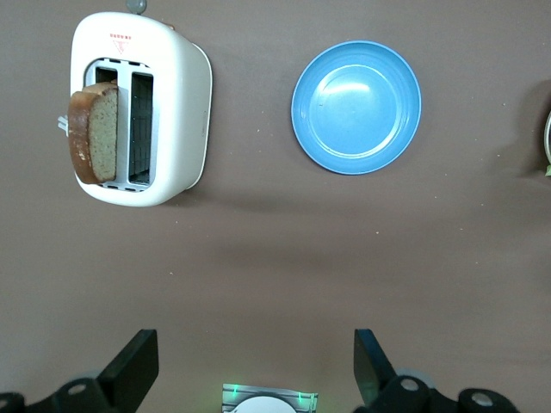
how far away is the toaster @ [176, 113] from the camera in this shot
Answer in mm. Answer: 390 millimeters
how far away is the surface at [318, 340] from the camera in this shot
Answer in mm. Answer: 646 millimeters
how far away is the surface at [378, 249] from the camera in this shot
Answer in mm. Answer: 596 millimeters
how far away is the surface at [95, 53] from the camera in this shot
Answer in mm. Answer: 367 millimeters
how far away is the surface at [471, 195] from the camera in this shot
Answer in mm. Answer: 569 millimeters
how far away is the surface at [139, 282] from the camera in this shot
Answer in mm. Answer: 620 millimeters
